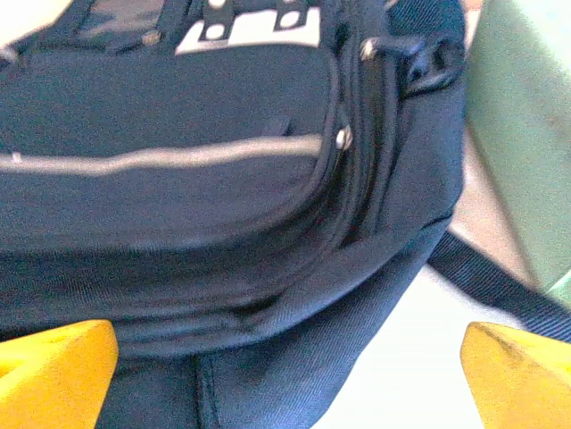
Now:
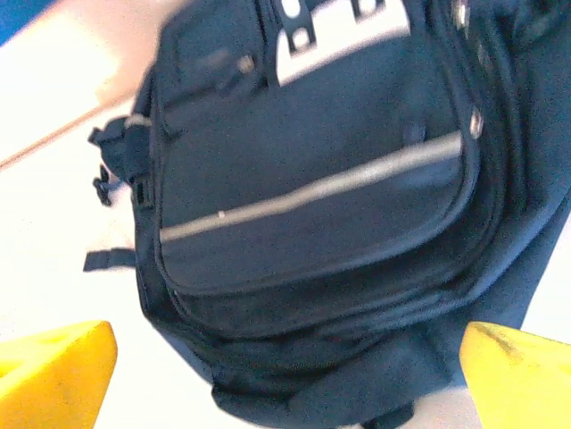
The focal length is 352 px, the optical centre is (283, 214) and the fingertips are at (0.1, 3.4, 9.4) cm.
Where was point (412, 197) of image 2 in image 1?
[242, 187]
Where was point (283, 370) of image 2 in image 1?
out of view
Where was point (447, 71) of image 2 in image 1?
[333, 81]
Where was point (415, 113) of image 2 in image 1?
[286, 109]
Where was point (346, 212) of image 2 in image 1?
[161, 188]
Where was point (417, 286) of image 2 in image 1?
[201, 304]
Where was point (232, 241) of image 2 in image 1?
[7, 190]
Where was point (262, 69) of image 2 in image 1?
[164, 46]
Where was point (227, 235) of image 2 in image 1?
[5, 182]
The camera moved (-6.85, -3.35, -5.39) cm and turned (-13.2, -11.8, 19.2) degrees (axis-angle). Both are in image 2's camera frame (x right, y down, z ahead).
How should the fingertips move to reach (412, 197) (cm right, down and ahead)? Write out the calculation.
Same point in image 1: (242, 187)
Lens distortion: small
Without the rotation = (242, 187) rotated by (13.2, 11.8, -19.2) degrees = (293, 108)
Parallax in x = 293 − 412 = -119 px
Pixels from centre = 293 − 283 = 10 px
Depth = (focal length × move right − pixels from centre × move ahead) / parallax = (352 × (-6.85) − 10 × (-5.39)) / (-119) = (-2411.2 − (-53.9)) / (-119) = -2357.3 / (-119) = 19.8 cm
Right of the camera = (x − centre x) × depth / focal length = (412 − 283) × 19.8 / 352 = 7.3 cm
Down from the camera = (y − centre y) × depth / focal length = (197 − 214) × 19.8 / 352 = -1.0 cm
Offset = (right, down, depth) − fingertips = (7.3, -1.0, 19.8) − (0.1, 3.4, 9.4) = (7.2, -4.4, 10.4) cm
Between the fingers? no
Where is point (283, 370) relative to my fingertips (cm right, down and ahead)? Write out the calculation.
Same point in image 1: out of view, so can't triangulate
Depth ≈ 21.1 cm
Right of the camera = (x − centre x) × depth / focal length = (283 − 283) × 21.1 / 352 = 0.0 cm
Down from the camera = (y − centre y) × depth / focal length = (370 − 214) × 21.1 / 352 = 9.4 cm
Offset = (right, down, depth) − fingertips = (0.0, 9.4, 21.1) − (0.1, 3.4, 9.4) = (-0.1, 6.0, 11.7) cm
Between the fingers? no
